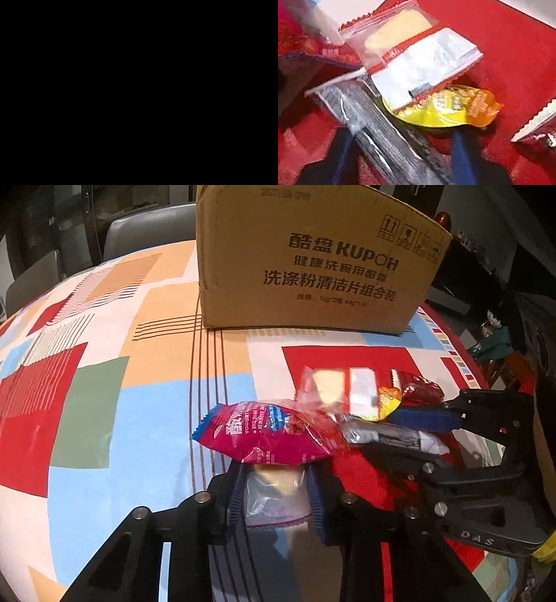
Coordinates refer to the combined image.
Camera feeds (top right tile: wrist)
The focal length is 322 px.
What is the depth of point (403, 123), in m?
0.121
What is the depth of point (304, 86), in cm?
14.5
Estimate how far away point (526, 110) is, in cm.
13.6
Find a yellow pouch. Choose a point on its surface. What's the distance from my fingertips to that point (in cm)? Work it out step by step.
Where the fingertips would meet: pixel (405, 138), depth: about 12.9 cm
Yellow pouch: pixel (450, 105), depth: about 11.9 cm
Forward = object depth - fingertip depth = 11.9 - 12.9 = -1.0 cm
Right of the fingertips: about 1.7 cm
Down from the fingertips: about -1.5 cm
Straight-line distance = sqrt(forward^2 + right^2 + down^2) = sqrt((-1.0)^2 + 1.7^2 + (-1.5)^2) = 2.5 cm
